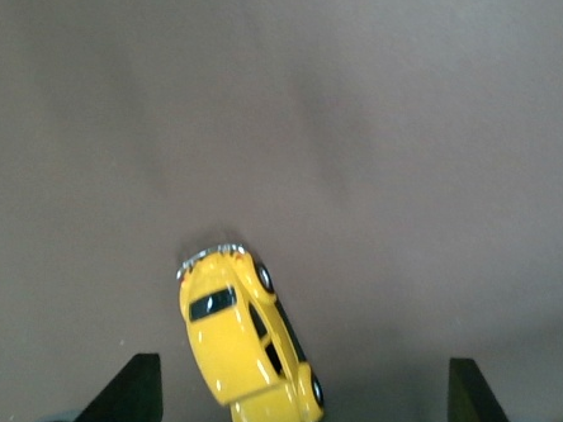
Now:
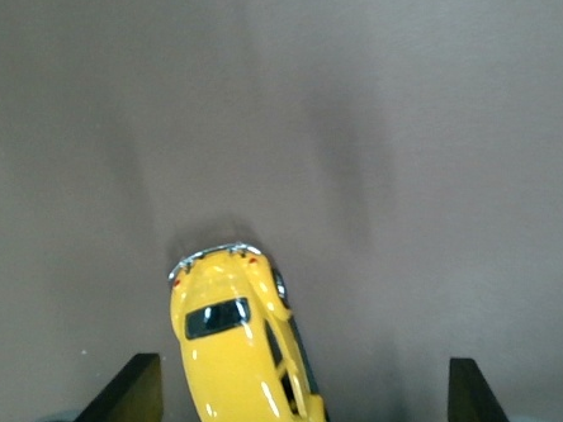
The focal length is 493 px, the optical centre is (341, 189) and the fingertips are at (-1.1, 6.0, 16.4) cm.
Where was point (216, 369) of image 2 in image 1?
[216, 346]
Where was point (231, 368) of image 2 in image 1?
[227, 343]
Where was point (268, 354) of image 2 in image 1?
[253, 329]
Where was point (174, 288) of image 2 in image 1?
[181, 285]
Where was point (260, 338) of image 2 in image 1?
[246, 318]
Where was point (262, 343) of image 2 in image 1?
[248, 321]
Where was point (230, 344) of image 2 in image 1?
[224, 324]
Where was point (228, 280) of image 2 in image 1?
[220, 275]
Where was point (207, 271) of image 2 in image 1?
[204, 269]
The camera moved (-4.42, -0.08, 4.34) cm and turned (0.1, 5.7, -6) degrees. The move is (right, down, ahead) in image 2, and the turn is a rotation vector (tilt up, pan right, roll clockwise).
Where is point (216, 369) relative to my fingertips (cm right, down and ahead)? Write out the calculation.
In image 1: (216, 346)
Lens distortion: small
Corrected for the turn = (216, 346) rotated by (-0.1, -5.7, 6) degrees = (146, 335)
Shift in x = 146 - 216 = -70 px
Pixels from centre = 146 - 341 = -195 px
Depth = (focal length * move right - pixels from centre * move ahead) / shift = (493 * (-4.42) - (-195) * 4.34) / (-70) = (-2179.06 - (-846.3)) / (-70) = -1332.76 / (-70) = 19.0 cm
Right of the camera = (x - centre x) * depth / focal length = (216 - 341) * 19.0 / 493 = -4.8 cm
Down from the camera = (y - centre y) * depth / focal length = (369 - 189) * 19.0 / 493 = 6.9 cm
Offset = (right, down, depth) - fingertips = (-4.8, 6.9, 19.0) - (-1.1, 6.0, 16.4) = (-3.7, 0.9, 2.6) cm
Would closing now pinch that exact spot? no
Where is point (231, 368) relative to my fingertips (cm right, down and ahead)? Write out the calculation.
In image 1: (227, 343)
Lens distortion: small
Corrected for the turn = (227, 343) rotated by (-0.1, -5.7, 6) degrees = (158, 333)
Shift in x = 158 - 231 = -73 px
Pixels from centre = 158 - 341 = -183 px
Depth = (focal length * move right - pixels from centre * move ahead) / shift = (493 * (-4.42) - (-183) * 4.34) / (-73) = (-2179.06 - (-794.22)) / (-73) = -1384.84 / (-73) = 19.0 cm
Right of the camera = (x - centre x) * depth / focal length = (231 - 341) * 19.0 / 493 = -4.2 cm
Down from the camera = (y - centre y) * depth / focal length = (368 - 189) * 19.0 / 493 = 6.9 cm
Offset = (right, down, depth) - fingertips = (-4.2, 6.9, 19.0) - (-1.1, 6.0, 16.4) = (-3.1, 0.9, 2.6) cm
Would closing now pinch that exact spot? no
